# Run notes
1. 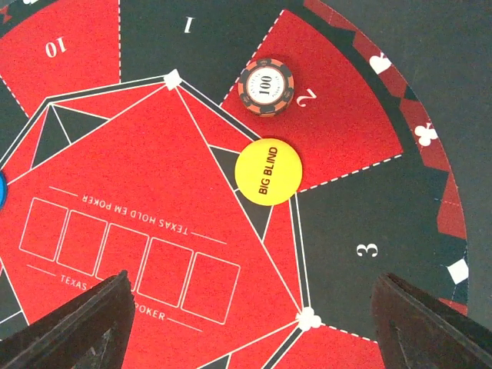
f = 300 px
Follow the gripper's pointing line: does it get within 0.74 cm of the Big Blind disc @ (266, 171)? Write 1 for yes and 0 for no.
0

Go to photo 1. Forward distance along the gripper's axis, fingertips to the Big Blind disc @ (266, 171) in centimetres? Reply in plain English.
About 12.9 cm along the axis.

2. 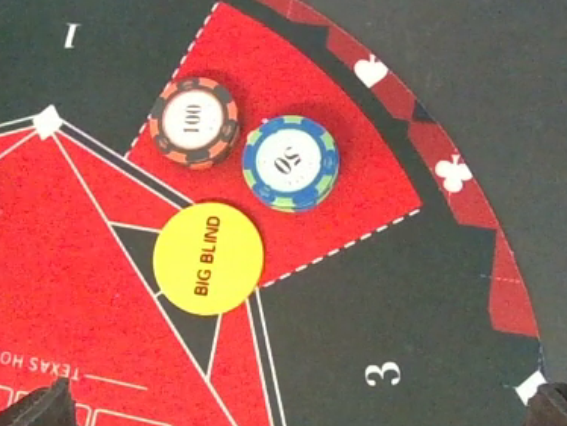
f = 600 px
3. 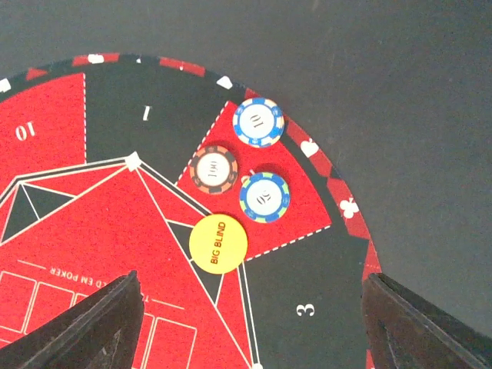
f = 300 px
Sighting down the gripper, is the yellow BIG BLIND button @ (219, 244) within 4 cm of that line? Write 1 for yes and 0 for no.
0

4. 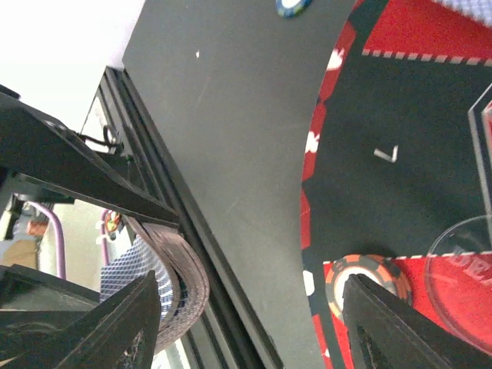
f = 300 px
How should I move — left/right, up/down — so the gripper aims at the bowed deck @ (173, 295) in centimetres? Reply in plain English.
About 2.8 cm left and 1.1 cm down.

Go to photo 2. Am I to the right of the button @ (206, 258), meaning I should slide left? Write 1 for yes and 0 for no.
1

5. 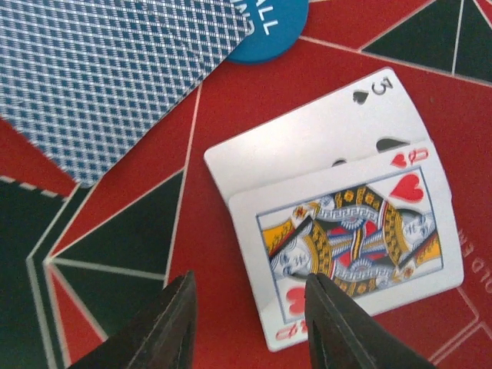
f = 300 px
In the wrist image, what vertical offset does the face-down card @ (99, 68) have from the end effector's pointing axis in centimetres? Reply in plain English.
You need 6.3 cm up.

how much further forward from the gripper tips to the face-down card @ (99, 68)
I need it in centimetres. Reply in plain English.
4.2 cm from the fingertips.

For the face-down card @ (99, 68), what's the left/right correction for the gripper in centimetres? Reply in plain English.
It's 5.5 cm left.

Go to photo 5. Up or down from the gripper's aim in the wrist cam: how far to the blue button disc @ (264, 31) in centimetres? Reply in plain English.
7.5 cm up.

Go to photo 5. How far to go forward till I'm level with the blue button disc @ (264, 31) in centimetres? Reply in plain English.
Close to 5.7 cm.

